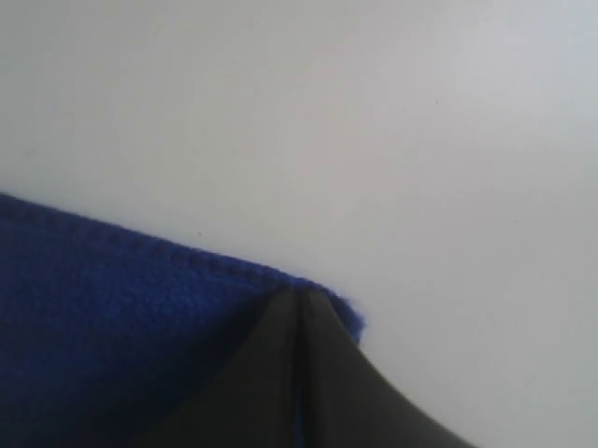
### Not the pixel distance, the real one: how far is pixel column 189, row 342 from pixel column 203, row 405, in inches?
1.9 in

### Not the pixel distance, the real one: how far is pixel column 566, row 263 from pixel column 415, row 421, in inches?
3.7 in

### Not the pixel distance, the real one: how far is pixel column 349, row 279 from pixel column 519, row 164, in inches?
2.3 in

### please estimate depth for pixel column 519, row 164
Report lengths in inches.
5.1 in

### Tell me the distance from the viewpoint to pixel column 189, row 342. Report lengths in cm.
11.5 cm

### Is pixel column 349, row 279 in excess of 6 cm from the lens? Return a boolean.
true

